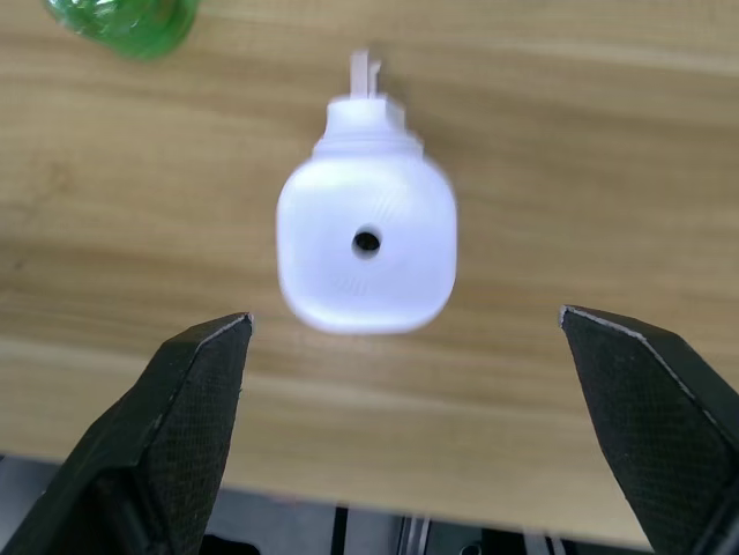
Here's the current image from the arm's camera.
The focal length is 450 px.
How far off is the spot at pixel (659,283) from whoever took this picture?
Around 17.4 cm.
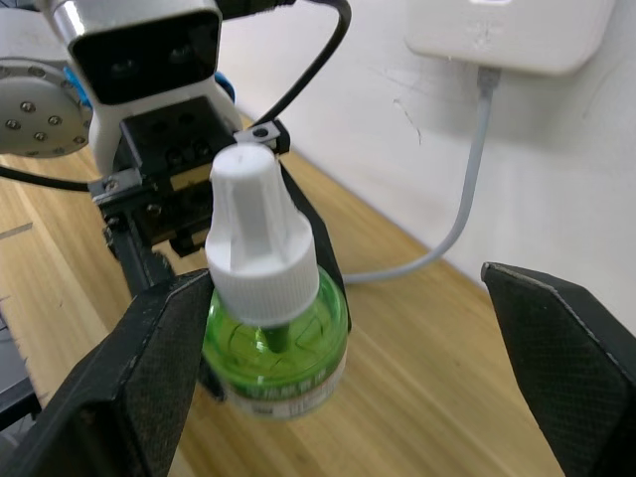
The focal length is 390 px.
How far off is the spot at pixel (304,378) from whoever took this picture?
Around 10.6 cm.
